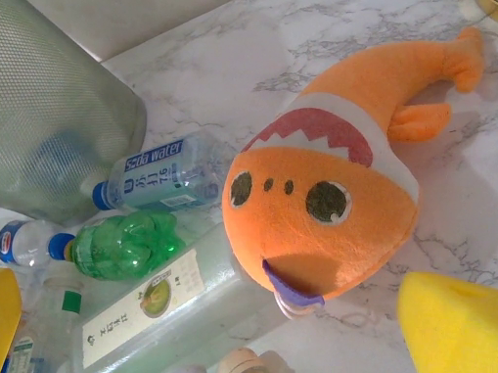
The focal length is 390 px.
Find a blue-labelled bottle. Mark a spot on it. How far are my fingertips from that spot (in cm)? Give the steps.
Where the fingertips would meet: pixel (208, 290), depth ≈ 9.3 cm
Blue-labelled bottle: pixel (177, 175), depth ≈ 33.3 cm
Forward = object depth - fingertip depth = 33.3 - 9.3 = 24.0 cm
Right of the fingertips ≈ -2.5 cm
Down from the fingertips ≈ -0.7 cm
Distance = √(forward² + right² + down²) = √(24.0² + (-2.5)² + (-0.7)²) = 24.1 cm
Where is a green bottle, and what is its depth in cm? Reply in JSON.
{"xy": [122, 247], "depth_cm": 33.0}
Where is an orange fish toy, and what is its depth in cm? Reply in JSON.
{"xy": [320, 198], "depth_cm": 20.4}
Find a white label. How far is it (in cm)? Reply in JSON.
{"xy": [174, 285], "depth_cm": 27.3}
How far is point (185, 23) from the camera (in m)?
0.57
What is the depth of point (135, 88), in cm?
56.5
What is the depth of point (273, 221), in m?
0.21
